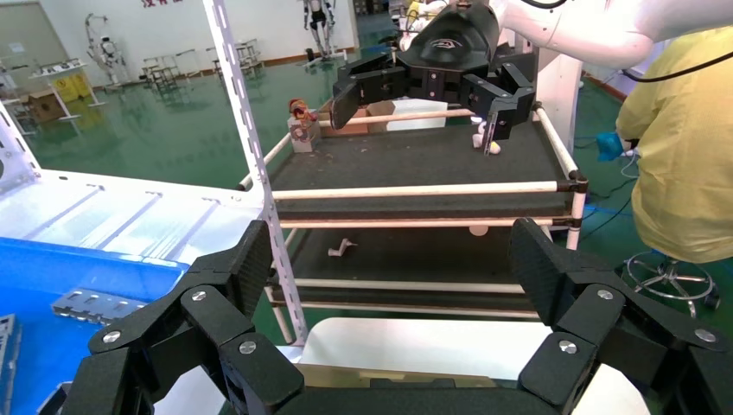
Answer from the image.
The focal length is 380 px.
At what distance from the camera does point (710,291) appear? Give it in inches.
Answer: 59.7
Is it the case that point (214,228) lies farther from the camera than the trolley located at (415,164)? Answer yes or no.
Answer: no
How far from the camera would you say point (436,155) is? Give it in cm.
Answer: 141.3
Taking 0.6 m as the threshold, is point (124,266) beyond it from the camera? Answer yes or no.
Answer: no
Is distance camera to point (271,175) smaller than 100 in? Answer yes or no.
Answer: yes
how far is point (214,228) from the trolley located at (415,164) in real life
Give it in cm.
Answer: 88.0
